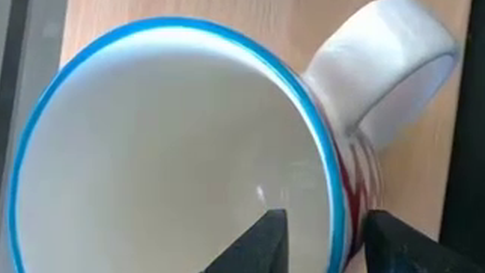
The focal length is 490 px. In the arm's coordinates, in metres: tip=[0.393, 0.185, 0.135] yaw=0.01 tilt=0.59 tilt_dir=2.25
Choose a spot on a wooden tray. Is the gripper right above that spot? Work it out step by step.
Wooden tray: at (428, 156)
Spot straight below the gripper: (410, 212)
Offset right in the image ≈ 0.013 m
Offset up in the image ≈ 0.023 m
Image right, in the arm's axes = (cos(yaw), sin(yaw)) = (cos(0.01), sin(0.01)) = (1.000, 0.010)
Image up, in the arm's axes = (-sin(yaw), cos(yaw)) = (-0.010, 1.000)
Move = offset right × image right + offset up × image up = 0.013 × (1.000, 0.010) + 0.023 × (-0.010, 1.000) = (0.013, 0.023) m
Target = tip + move = (0.393, 0.185) + (0.013, 0.023) = (0.406, 0.208) m
Distance to move = √(0.013² + 0.023²) = 0.026 m
Lined up (within 0.02 m)? 0.026 ≥ 0.02, so no
